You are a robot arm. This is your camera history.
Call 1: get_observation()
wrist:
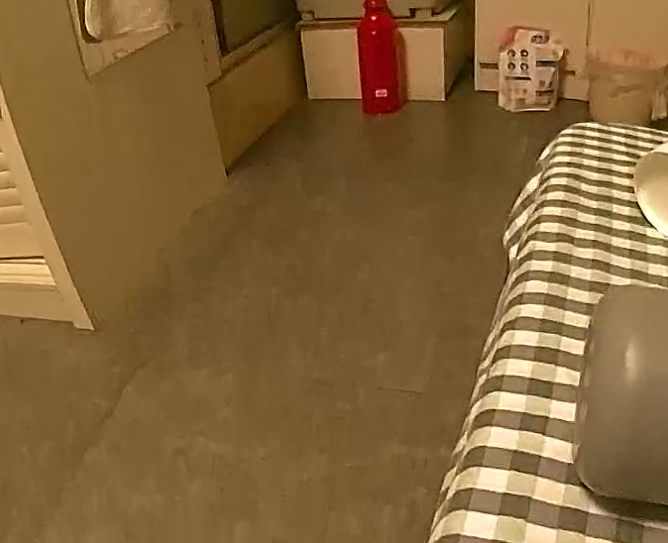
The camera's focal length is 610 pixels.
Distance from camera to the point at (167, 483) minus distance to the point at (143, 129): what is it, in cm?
Just about -43.0 centimeters.

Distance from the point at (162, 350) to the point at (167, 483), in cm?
Straight line: 30.0 centimeters.

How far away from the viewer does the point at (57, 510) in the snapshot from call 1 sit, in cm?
Looks like 81.0 centimeters.

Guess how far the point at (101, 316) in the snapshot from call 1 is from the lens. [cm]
Around 116.9 centimeters.

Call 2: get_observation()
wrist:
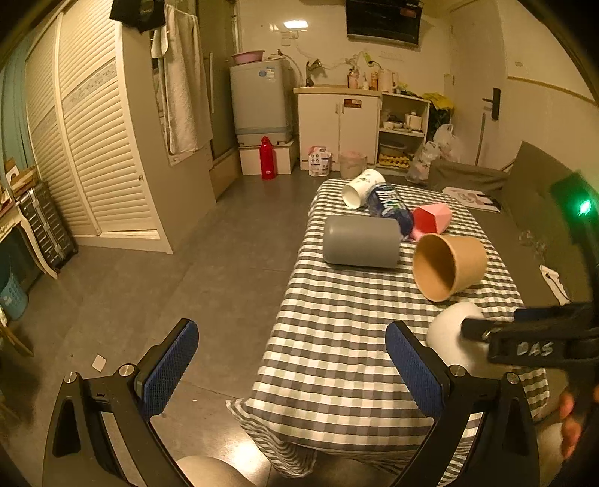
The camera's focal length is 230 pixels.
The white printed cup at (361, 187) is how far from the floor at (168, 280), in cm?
Roughly 100.3 centimeters.

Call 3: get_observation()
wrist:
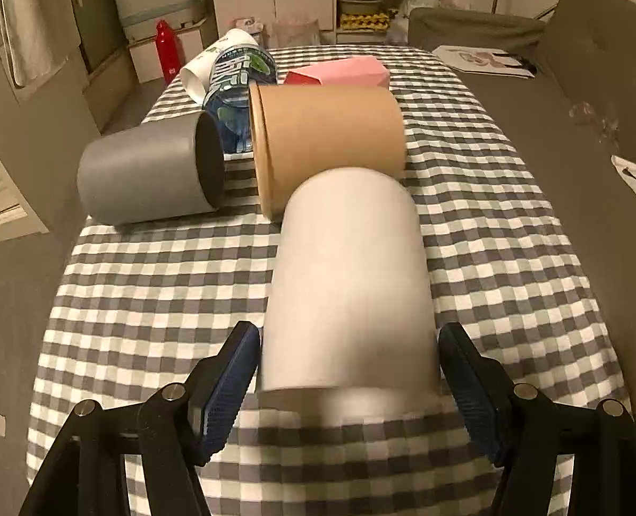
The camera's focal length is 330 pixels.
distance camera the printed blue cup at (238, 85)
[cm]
Somewhere near 21.5 centimeters.

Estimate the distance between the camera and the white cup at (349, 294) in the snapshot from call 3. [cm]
Maybe 10.1 centimeters.

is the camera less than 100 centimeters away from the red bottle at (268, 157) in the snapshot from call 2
no

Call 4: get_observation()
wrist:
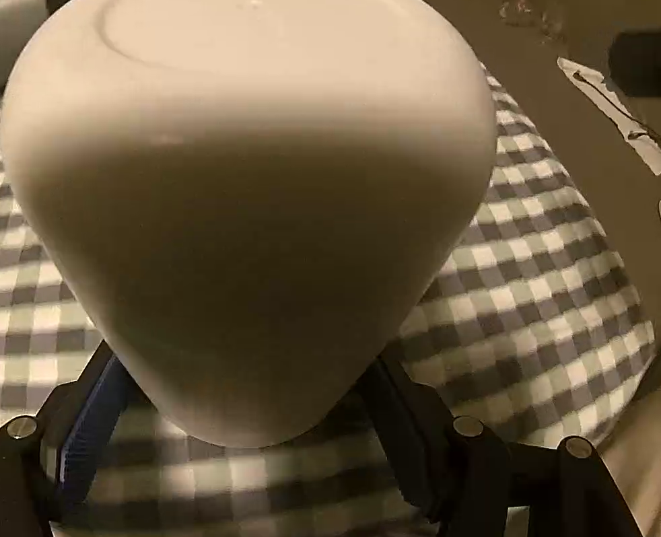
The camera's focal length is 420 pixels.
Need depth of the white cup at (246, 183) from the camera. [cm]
That's 3.9 centimeters.

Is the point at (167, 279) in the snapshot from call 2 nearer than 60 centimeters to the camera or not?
no

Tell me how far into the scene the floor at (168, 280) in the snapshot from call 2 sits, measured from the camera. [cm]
Depth: 103.7 centimeters.

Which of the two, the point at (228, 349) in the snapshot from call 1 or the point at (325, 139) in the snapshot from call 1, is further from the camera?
The point at (325, 139) in the snapshot from call 1 is further.

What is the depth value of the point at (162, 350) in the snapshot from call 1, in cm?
Roughly 107.0 centimeters.

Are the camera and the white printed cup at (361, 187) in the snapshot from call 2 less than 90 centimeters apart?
yes

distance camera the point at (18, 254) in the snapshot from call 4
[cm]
It's roughly 12.3 centimeters from the lens.

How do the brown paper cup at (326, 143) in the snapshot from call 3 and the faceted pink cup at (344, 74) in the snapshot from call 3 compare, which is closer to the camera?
The brown paper cup is closer.

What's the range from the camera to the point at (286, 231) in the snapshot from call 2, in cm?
131.0 centimeters.

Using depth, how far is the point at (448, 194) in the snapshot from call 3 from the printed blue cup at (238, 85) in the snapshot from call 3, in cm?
They're about 17.7 centimeters apart.

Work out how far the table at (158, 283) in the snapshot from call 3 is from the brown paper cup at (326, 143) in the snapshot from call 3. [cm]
That's roughly 13.7 centimeters.

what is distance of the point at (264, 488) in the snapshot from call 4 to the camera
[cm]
10.2 centimeters, roughly.

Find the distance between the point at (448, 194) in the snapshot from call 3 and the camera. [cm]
The camera is 22.5 centimeters from the point at (448, 194) in the snapshot from call 3.

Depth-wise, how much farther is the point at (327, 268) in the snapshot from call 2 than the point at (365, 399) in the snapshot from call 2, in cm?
Roughly 14.7 centimeters.

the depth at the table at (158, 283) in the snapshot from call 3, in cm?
Approximately 19.6 centimeters.

